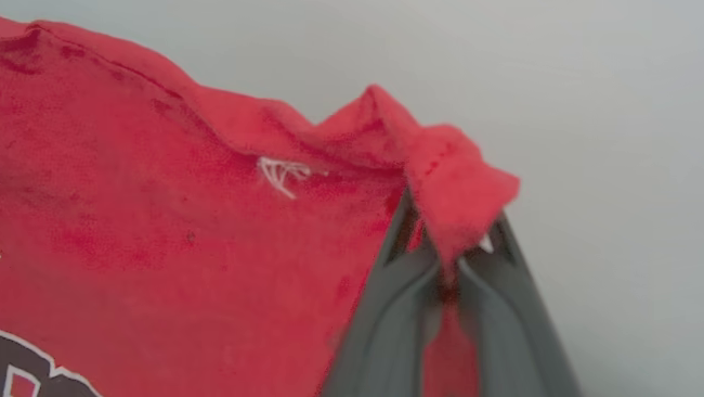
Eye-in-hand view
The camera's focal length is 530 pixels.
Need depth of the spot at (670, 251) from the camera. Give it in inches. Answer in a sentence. The depth of the spot at (670, 251) is 16.6 inches.
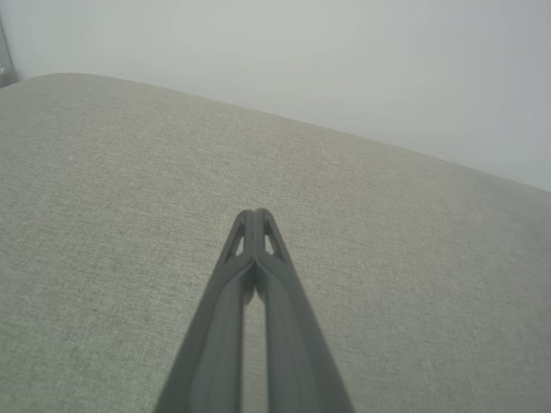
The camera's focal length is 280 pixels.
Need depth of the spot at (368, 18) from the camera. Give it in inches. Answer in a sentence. The depth of the spot at (368, 18) is 20.9 inches.
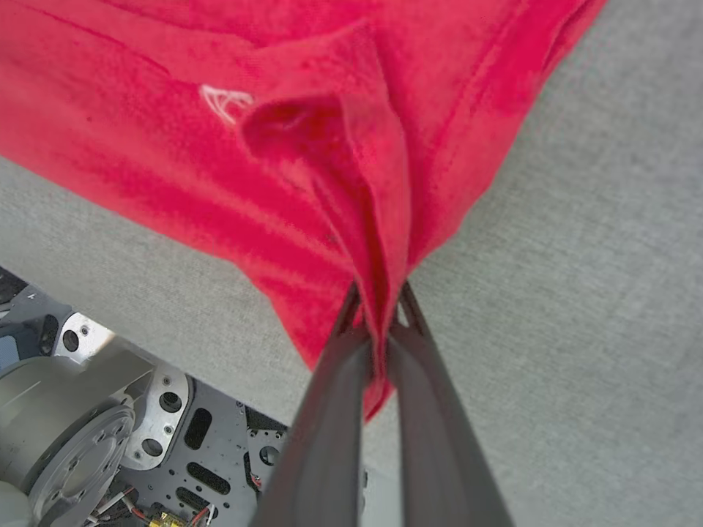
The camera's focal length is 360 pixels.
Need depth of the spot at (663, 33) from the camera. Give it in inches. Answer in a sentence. The depth of the spot at (663, 33) is 3.7 inches.
